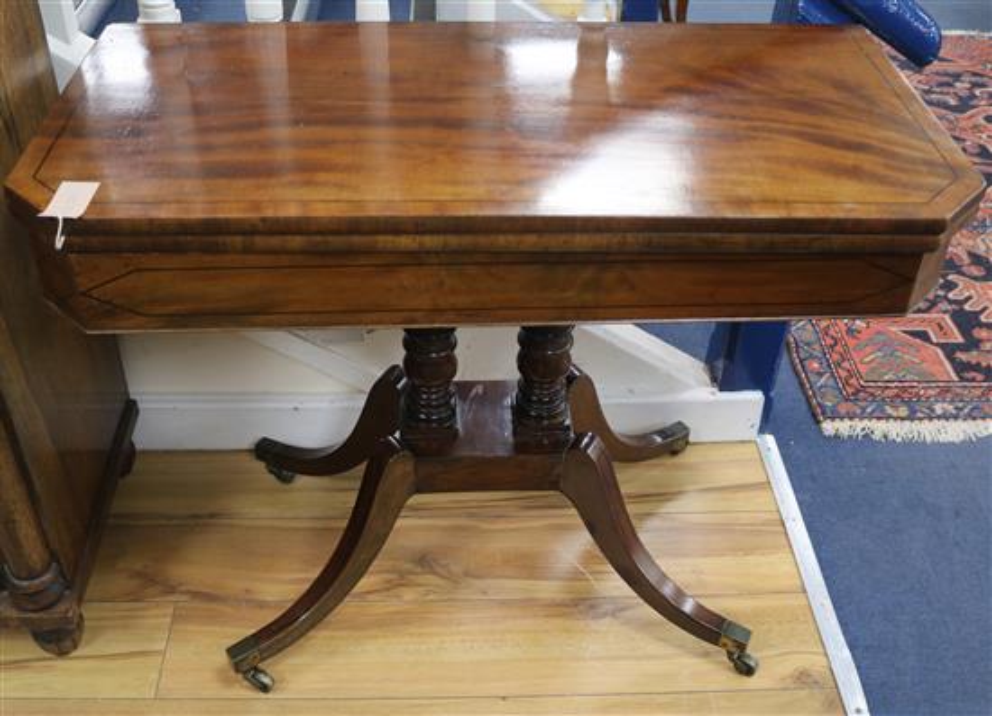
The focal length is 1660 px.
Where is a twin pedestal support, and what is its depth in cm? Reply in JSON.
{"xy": [480, 457], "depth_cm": 184.6}
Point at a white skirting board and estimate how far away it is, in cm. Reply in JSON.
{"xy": [345, 410], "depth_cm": 219.1}
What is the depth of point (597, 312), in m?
1.569
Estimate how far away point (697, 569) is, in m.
2.069
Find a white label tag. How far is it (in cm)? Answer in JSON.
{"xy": [69, 204], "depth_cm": 148.7}
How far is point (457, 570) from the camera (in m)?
2.063
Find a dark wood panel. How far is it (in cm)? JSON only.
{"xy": [475, 291], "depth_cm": 154.8}
